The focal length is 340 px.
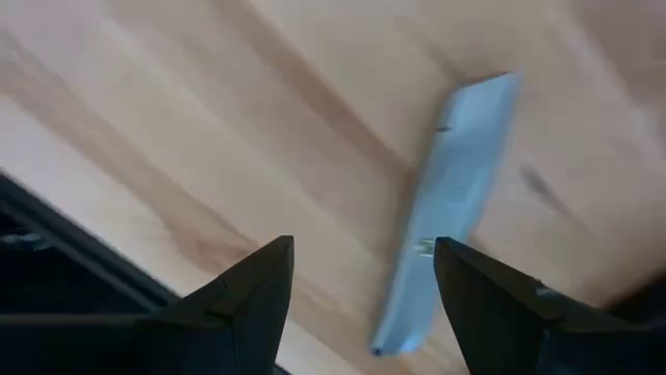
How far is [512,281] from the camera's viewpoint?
73 millimetres

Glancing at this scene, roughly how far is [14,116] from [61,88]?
2.9 centimetres

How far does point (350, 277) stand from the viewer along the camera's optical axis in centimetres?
18.5

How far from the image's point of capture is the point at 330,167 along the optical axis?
6.36 inches

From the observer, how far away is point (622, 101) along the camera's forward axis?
0.146 m

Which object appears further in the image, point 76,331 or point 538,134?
point 538,134

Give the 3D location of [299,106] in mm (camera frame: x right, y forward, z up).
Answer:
(-16, 151, 37)

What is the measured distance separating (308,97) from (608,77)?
0.130 metres

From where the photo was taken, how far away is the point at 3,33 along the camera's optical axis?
143 millimetres

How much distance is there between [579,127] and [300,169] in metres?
0.129

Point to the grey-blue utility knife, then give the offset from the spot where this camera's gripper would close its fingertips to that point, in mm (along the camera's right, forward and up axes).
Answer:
(442,213), offset (39, 45, 7)

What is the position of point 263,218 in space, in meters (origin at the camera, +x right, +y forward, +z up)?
(-0.036, 0.173, -0.015)

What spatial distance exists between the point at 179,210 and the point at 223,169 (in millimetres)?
34

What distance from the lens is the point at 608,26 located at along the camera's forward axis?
13.6 centimetres

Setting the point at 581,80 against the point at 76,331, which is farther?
the point at 581,80

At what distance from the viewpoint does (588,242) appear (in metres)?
0.172

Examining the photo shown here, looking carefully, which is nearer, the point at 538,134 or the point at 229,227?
the point at 538,134

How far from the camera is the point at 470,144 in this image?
143 mm
